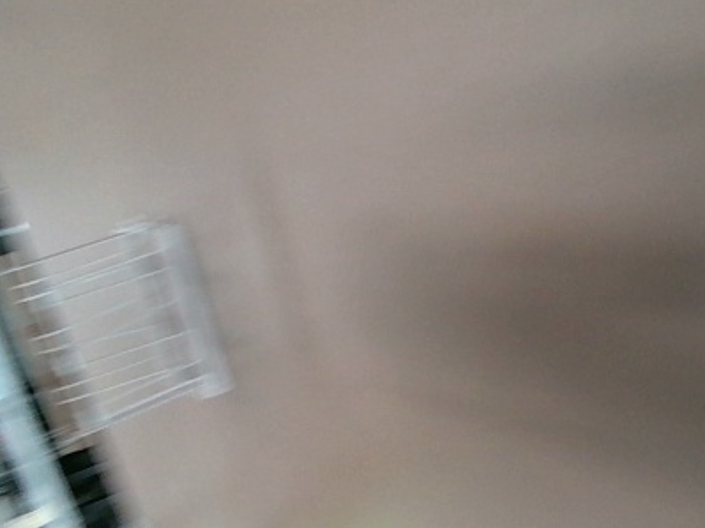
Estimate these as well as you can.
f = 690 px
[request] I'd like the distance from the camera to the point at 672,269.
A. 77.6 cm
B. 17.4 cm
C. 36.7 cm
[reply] C
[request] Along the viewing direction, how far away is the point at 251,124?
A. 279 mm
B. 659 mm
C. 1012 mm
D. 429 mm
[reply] B
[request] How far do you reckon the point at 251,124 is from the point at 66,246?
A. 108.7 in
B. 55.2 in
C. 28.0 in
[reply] C
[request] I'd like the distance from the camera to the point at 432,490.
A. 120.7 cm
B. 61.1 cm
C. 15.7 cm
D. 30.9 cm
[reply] B
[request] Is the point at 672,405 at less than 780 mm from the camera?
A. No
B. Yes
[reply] B
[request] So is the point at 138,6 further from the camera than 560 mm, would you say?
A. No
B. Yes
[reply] B
